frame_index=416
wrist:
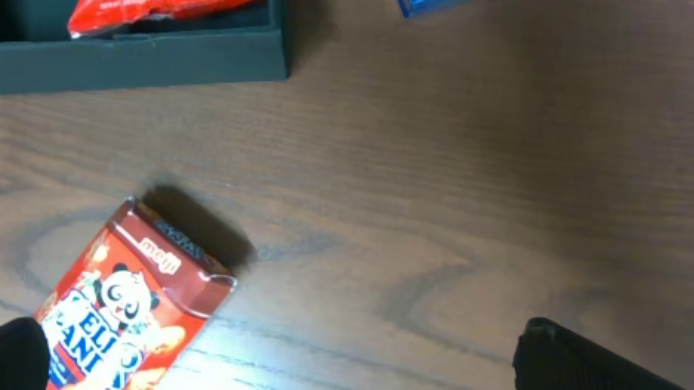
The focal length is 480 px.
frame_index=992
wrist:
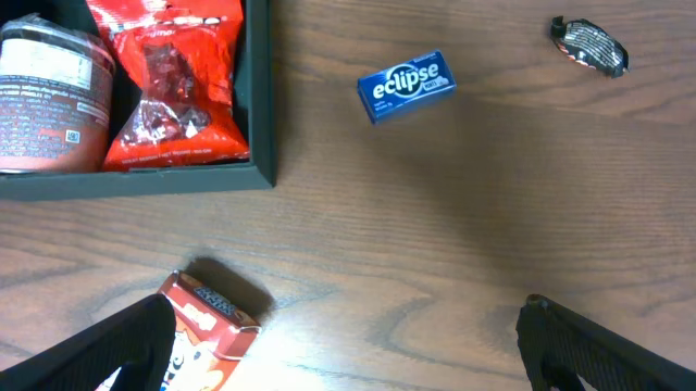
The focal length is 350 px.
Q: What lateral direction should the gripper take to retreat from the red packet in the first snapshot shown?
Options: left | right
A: right
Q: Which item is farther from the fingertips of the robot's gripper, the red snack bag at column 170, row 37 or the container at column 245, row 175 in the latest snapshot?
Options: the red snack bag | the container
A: the red snack bag
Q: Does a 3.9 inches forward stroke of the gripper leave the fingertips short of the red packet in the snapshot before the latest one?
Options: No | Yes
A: Yes
